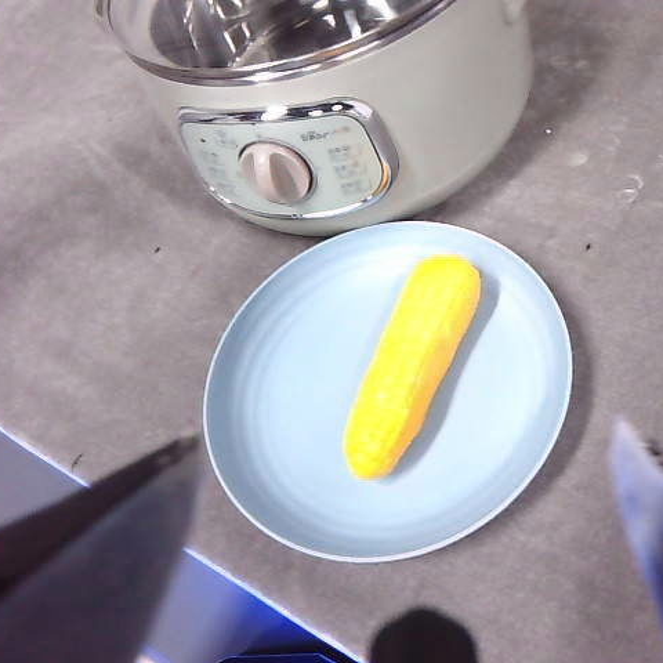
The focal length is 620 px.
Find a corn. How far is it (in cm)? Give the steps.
Position in the image: (413, 362)
Edges: (358, 478), (459, 255)
Size in pixels = √((459 − 358)² + (478 − 255)²) = 245 px
Actual size ≈ 13.2 cm
Distance = focal length × actual size / size in pixels = 620 × 13.2 / 245 = 33.4 cm
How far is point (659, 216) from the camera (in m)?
0.373
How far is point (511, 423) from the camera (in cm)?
32.0
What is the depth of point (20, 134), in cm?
56.6
